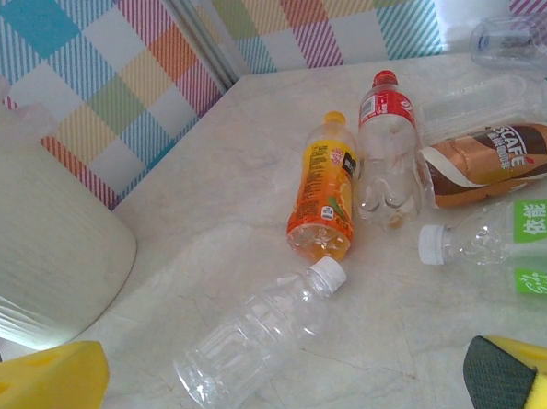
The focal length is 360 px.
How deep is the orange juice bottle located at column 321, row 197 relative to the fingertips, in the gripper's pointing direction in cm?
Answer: 25.4 centimeters more.
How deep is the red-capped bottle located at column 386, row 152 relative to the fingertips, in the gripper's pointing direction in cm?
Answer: 28.1 centimeters more.
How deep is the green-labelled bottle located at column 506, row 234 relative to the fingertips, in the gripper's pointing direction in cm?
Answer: 14.7 centimeters more.
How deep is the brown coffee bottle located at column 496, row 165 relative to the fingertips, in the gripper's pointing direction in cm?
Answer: 21.4 centimeters more.
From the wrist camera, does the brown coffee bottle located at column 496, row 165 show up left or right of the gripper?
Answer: Confirmed: right.
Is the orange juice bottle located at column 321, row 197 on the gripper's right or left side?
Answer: Right, as far as I can tell.
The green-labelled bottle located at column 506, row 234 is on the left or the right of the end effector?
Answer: That's right.
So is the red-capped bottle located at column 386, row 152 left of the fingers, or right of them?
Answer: Easy: right.
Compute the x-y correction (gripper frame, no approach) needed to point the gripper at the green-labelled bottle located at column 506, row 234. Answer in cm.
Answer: You'd move 15.1 centimeters right and 4.3 centimeters down.
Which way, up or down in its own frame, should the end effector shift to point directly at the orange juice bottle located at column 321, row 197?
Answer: The gripper should go down.
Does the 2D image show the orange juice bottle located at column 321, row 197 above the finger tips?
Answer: Yes.
